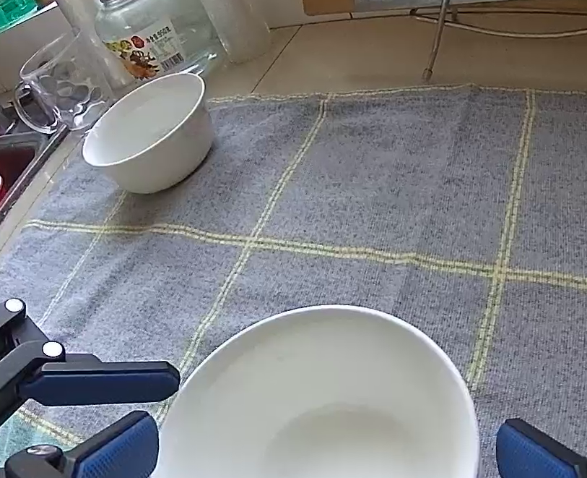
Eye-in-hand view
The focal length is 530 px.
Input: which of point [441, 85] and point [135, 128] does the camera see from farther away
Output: Point [135, 128]
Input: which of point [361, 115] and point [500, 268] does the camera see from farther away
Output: Point [361, 115]
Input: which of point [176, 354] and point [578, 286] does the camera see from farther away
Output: Point [176, 354]
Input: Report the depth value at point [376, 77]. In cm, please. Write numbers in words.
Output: Forty-two centimetres
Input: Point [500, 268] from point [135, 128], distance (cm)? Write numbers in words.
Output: Thirty-two centimetres
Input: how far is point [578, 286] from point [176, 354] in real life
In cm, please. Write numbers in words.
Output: Twenty-two centimetres
